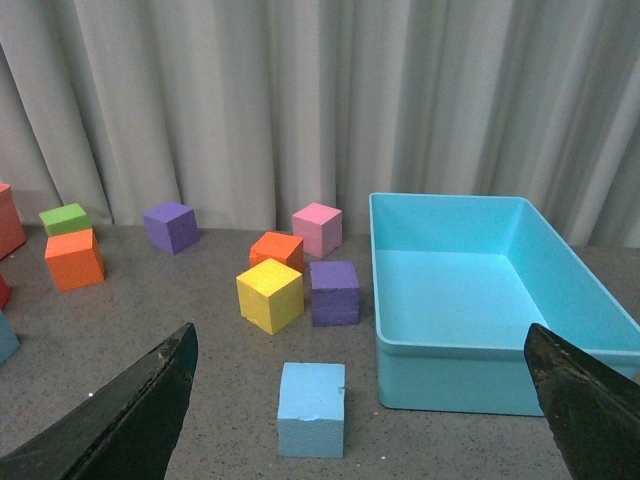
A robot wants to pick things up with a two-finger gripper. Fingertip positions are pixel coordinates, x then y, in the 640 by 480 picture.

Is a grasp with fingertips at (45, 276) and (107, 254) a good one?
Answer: Yes

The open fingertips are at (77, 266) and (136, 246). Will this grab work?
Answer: No

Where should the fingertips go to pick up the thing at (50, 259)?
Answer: [[45, 267], [107, 252]]

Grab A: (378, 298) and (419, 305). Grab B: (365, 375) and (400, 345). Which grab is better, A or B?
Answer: B

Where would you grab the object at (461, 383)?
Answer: [[354, 316], [396, 325]]

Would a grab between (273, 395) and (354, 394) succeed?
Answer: Yes

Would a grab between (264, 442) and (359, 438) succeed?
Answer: Yes

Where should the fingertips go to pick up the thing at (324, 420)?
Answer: [[275, 404], [352, 419]]

